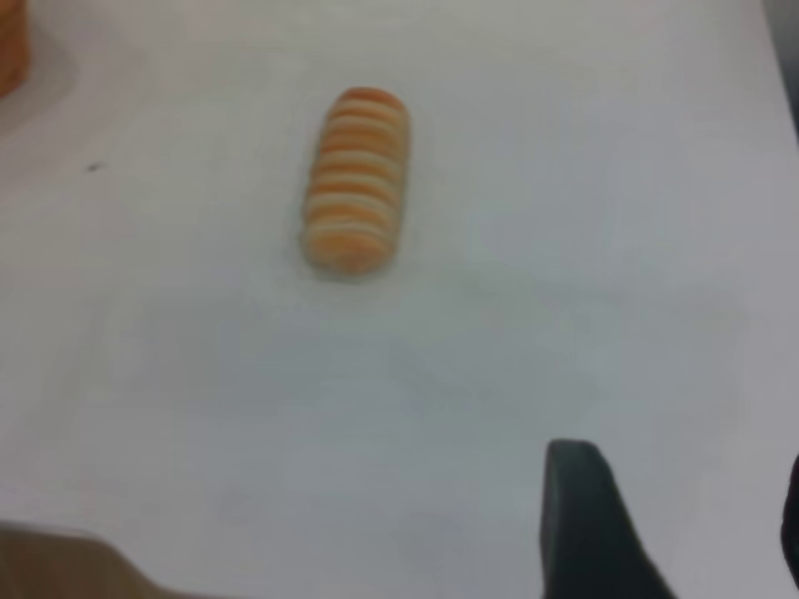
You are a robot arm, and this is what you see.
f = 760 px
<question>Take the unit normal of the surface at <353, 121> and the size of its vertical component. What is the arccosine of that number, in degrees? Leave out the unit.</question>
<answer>10</answer>
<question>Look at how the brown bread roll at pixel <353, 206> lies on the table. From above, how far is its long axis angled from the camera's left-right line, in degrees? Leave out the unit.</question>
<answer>82</answer>
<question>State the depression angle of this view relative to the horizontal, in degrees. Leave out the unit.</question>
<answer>59</answer>
